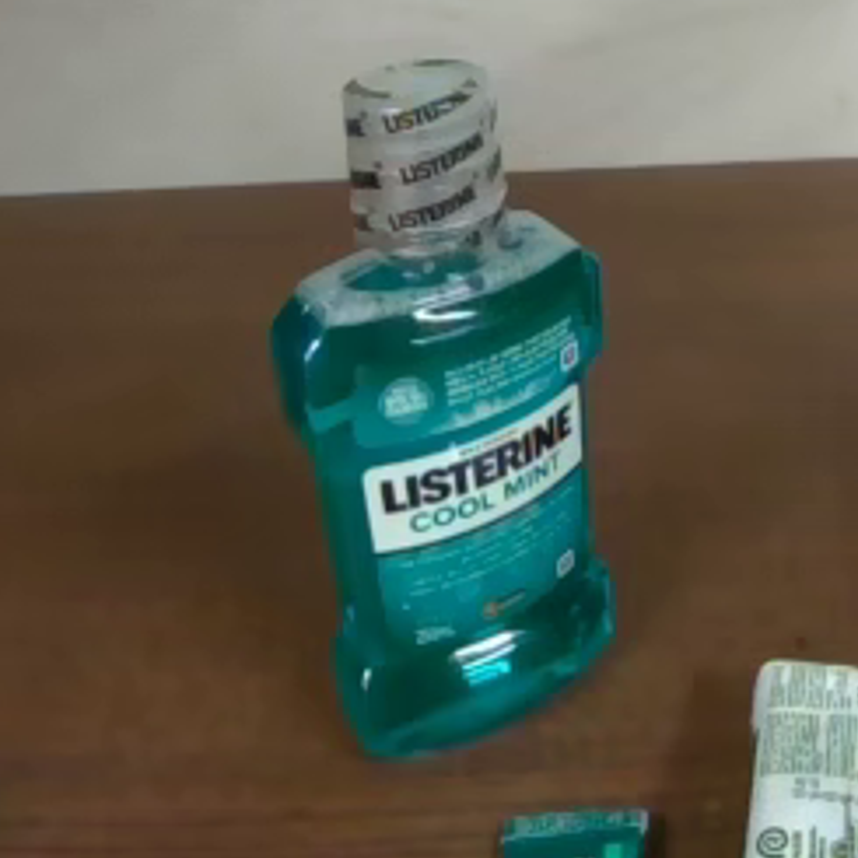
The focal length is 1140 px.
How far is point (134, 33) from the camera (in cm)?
58.7
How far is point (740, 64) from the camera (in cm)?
59.4
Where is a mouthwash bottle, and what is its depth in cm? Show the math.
Location: (436, 337)
Edge pixels: (294, 429), (584, 376)
Size in the image = √((584 − 294)² + (429 − 376)²) = 295 px
Physical size ≈ 6.6 cm
Distance = focal length × physical size / size in the image = 1140 × 6.6 / 295 = 25.5 cm
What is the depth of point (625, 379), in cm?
44.4
